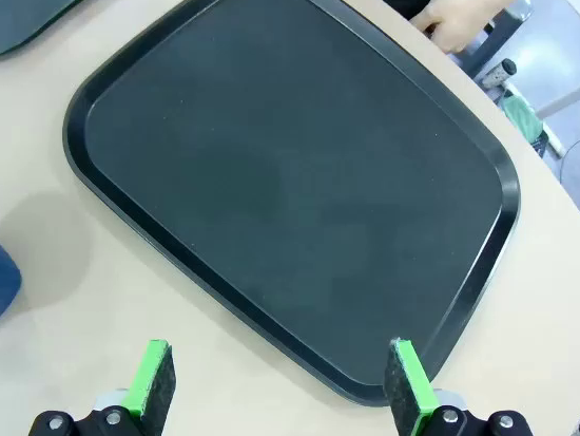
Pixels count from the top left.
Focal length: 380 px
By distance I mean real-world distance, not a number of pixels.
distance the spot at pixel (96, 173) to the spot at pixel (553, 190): 0.438 m
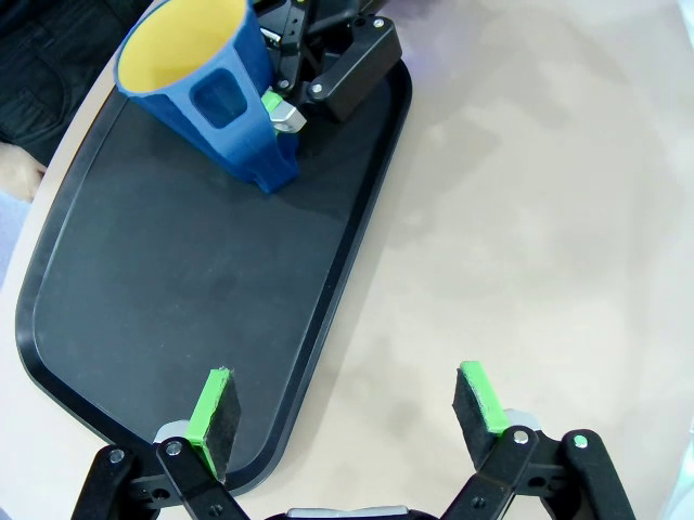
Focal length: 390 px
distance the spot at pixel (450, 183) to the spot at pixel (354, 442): 0.175 m
